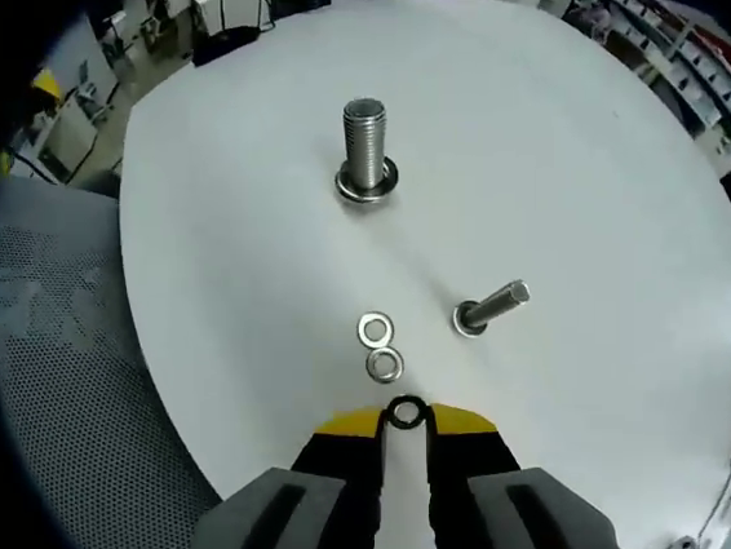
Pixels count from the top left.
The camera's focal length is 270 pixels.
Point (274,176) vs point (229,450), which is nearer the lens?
The nearer one is point (229,450).
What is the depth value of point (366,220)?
16.5 cm.
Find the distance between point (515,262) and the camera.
About 15.4 cm.
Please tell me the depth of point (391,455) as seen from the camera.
Approximately 12.2 cm.
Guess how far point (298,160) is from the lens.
Depth: 18.3 cm.
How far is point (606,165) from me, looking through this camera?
It's roughly 18.6 cm from the lens.
